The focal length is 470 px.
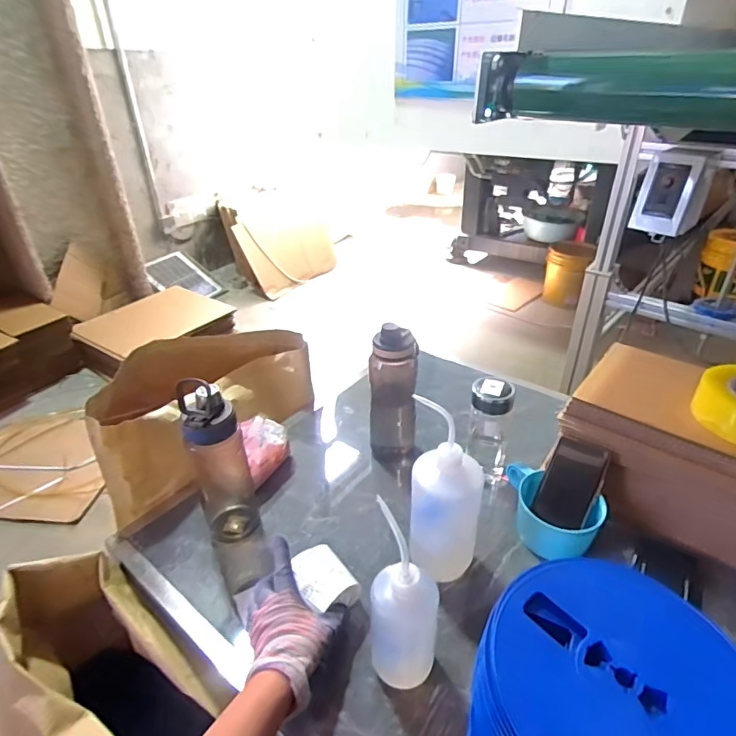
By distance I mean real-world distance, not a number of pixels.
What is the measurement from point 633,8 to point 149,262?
6.361ft

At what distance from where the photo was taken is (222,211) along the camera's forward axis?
93.53 inches

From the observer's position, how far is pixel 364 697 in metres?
0.516

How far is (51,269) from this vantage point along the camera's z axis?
66.38 inches

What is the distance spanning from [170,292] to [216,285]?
360 millimetres

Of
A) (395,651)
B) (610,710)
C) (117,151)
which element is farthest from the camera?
(117,151)

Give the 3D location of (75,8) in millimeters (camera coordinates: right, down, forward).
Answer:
(-1161, -1426, 1880)

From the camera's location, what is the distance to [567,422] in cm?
70.6

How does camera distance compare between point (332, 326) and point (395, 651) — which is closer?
point (395, 651)

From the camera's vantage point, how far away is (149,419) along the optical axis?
69.8 cm

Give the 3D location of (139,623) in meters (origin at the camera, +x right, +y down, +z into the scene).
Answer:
(-0.294, 0.328, 0.609)

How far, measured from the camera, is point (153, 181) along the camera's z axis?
7.255ft

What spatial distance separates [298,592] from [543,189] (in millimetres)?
2110

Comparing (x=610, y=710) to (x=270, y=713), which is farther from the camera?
(x=270, y=713)

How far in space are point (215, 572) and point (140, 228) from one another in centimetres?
182.5

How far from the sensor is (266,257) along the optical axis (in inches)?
91.95

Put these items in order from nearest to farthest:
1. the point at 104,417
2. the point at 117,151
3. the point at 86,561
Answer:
the point at 86,561 < the point at 104,417 < the point at 117,151

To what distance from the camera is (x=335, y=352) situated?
2.148 meters

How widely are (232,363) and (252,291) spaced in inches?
57.04

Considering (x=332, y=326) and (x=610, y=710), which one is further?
(x=332, y=326)

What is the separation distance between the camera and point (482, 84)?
594 mm

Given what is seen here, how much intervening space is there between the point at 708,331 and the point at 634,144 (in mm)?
455

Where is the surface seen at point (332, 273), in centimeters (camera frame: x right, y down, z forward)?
(-19.3, -51.1, 256.1)
